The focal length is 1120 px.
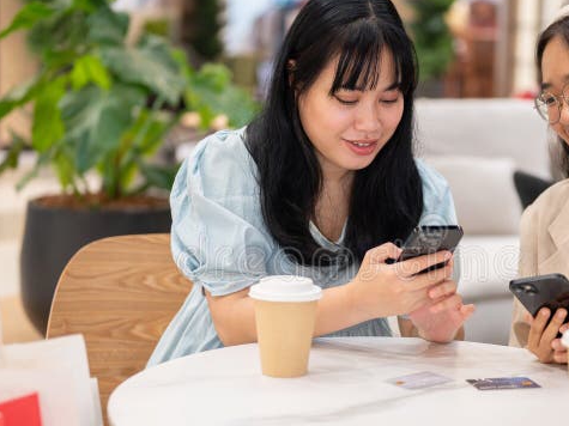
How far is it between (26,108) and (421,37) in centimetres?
385

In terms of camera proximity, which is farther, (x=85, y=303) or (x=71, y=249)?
(x=71, y=249)

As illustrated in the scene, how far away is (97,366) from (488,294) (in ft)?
8.20

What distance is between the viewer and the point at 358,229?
210 cm

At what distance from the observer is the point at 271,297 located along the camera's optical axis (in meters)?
1.57

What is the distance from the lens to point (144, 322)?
7.52ft

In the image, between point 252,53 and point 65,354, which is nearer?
point 65,354

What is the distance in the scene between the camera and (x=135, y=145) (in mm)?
4963

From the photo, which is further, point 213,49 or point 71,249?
point 213,49

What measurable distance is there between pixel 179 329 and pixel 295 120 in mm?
443

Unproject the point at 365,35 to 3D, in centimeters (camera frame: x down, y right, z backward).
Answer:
(-31, 14, -195)

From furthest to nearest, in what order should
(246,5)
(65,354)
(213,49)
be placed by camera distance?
(246,5), (213,49), (65,354)

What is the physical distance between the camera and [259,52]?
658 inches

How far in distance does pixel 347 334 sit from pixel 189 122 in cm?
903

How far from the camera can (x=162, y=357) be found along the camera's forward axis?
2055 millimetres

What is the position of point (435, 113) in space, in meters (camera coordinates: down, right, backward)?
(-0.49, 0.73, -5.40)

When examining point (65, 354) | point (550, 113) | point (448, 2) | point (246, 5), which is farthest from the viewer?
point (246, 5)

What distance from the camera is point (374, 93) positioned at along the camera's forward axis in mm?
1961

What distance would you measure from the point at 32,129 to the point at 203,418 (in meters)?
3.45

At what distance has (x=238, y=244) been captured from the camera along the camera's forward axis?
195 centimetres

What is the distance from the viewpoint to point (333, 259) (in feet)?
6.81

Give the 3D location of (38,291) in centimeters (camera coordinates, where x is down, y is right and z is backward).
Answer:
(32, -101, -466)

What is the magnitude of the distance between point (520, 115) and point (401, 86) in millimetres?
3592
